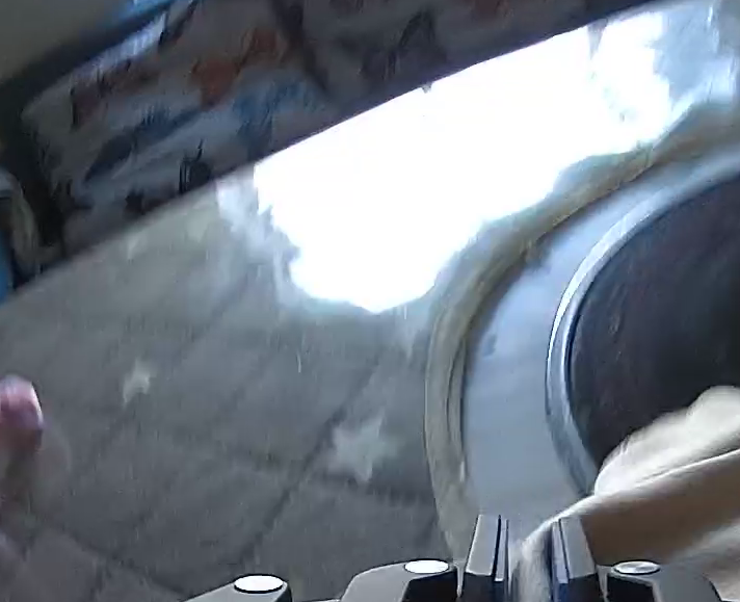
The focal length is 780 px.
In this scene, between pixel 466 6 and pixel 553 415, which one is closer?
pixel 553 415

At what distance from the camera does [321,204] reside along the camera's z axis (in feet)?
1.330

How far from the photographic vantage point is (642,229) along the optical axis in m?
0.281

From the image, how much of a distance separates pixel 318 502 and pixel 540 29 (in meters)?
1.552

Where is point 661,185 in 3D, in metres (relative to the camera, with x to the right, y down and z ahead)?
(0.117, -0.048, 0.299)

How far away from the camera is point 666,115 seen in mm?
349

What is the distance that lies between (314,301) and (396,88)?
4.413 ft

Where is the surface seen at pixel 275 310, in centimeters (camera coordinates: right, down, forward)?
(-4.1, 0.4, 33.5)

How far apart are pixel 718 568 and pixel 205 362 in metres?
0.233

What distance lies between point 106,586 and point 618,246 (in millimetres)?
219

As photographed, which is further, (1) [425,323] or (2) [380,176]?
(2) [380,176]

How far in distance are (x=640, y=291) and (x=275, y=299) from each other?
16.0 centimetres

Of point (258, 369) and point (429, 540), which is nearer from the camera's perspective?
point (429, 540)

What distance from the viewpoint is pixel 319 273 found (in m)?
0.345

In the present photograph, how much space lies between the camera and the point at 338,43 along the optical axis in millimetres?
1602

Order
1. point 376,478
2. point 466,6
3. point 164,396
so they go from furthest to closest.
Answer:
point 466,6
point 164,396
point 376,478

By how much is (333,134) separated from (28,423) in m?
0.259

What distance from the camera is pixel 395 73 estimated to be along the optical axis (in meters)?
1.595

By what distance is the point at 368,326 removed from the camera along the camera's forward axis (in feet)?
0.976

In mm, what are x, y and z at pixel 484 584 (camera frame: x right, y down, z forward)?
(16, 42, 108)

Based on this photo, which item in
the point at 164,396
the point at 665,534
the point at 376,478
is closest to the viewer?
the point at 665,534

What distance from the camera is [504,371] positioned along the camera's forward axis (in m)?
0.244

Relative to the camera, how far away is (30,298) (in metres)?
0.478
